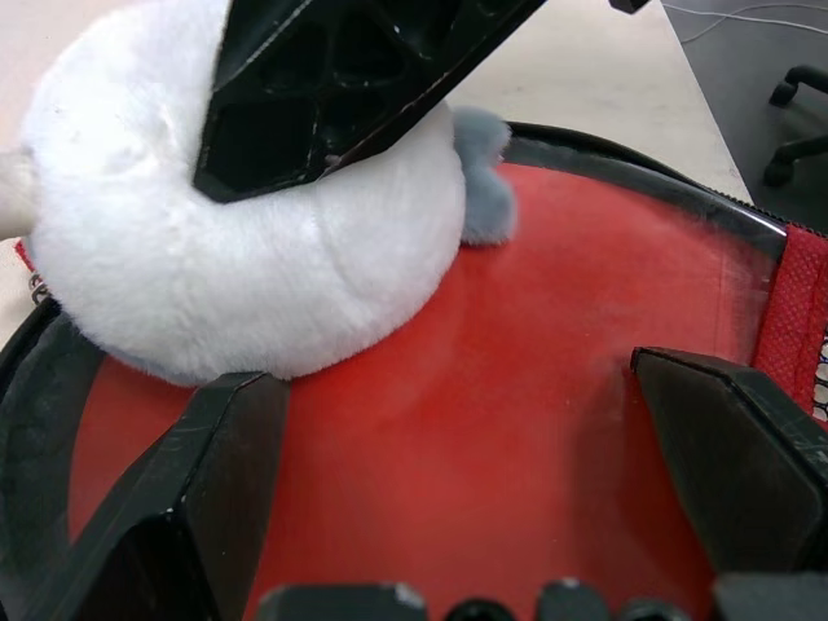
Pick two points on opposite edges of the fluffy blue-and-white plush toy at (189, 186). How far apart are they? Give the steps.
Real size ≈ 7.4 cm
Edge pixels: (27, 117), (432, 291)
Size in pixels = √((432 - 27)² + (291 - 117)²) = 441 px
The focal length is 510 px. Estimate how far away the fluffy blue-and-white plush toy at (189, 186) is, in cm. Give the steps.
Distance = focal length · real size / size in pixels = 510 · 7.4 / 441 = 8.6 cm
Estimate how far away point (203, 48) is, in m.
0.08
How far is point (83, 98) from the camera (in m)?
0.08
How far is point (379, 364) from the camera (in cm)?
10.8
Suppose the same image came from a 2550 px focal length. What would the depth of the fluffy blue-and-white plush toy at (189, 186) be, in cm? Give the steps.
Distance = focal length · real size / size in pixels = 2550 · 7.4 / 441 = 42.8 cm
